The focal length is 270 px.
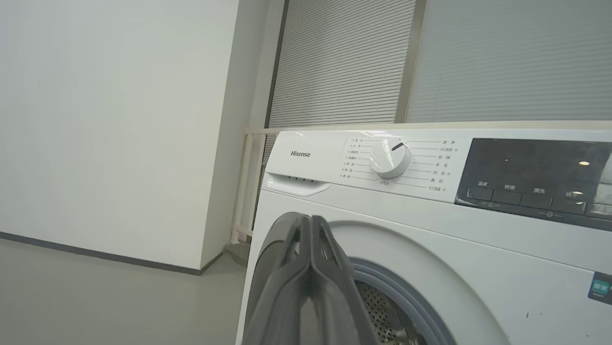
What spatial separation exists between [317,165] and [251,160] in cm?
145.2

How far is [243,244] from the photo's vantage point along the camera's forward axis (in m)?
1.92

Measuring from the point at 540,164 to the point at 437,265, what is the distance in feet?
0.48

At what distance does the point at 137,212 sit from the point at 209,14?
111.1 centimetres

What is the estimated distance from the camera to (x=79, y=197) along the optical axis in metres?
1.37

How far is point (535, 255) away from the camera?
0.24 m

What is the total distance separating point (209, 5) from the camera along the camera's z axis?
1.37 metres

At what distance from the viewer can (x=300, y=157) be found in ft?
1.50

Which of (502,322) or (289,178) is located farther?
(289,178)

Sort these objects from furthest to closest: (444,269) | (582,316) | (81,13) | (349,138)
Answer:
(81,13)
(349,138)
(444,269)
(582,316)

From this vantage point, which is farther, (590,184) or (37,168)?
(37,168)

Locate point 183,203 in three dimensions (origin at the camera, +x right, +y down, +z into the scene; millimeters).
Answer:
(-668, 171, 1450)

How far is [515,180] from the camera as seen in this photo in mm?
261

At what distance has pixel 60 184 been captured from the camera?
4.428 feet

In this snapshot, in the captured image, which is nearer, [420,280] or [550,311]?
[550,311]

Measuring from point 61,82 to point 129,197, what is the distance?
2.208ft

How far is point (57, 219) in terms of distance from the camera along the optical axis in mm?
1351

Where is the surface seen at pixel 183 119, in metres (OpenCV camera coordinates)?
(-0.656, -0.286, 1.434)

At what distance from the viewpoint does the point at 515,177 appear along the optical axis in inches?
10.30

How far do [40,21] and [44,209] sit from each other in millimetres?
954

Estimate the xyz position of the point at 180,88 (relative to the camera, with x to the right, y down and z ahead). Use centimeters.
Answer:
(-66.3, -44.4, 141.0)

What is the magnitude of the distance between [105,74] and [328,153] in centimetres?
149.0

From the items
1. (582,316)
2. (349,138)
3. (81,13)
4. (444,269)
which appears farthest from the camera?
(81,13)
